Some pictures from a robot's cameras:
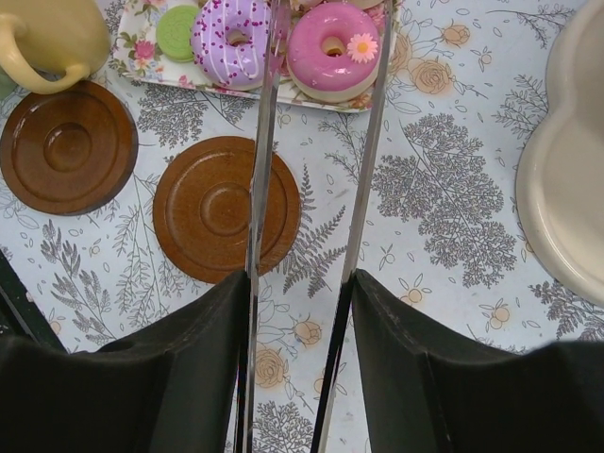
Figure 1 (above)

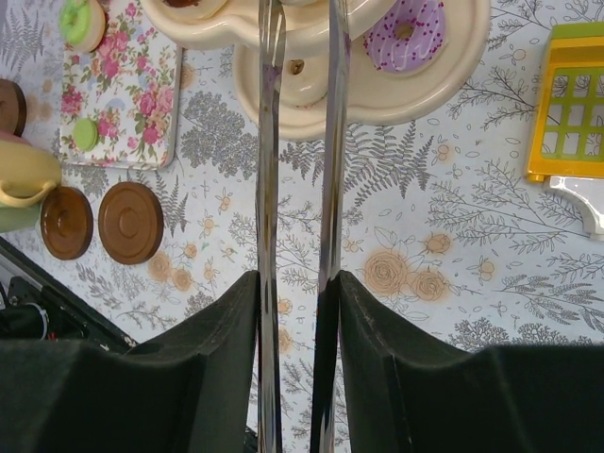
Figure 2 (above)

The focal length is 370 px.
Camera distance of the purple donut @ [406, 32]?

30.7 cm

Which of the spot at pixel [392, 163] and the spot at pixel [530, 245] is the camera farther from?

the spot at pixel [392, 163]

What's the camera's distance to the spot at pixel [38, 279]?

59.5 cm

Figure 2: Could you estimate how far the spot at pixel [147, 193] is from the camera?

46.8 cm

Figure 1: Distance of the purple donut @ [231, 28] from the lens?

26.5 cm

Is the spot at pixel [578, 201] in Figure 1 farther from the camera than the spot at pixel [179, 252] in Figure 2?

no

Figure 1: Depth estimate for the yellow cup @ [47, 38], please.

24.1 cm

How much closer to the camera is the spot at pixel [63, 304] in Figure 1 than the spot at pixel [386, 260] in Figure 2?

6.9 cm

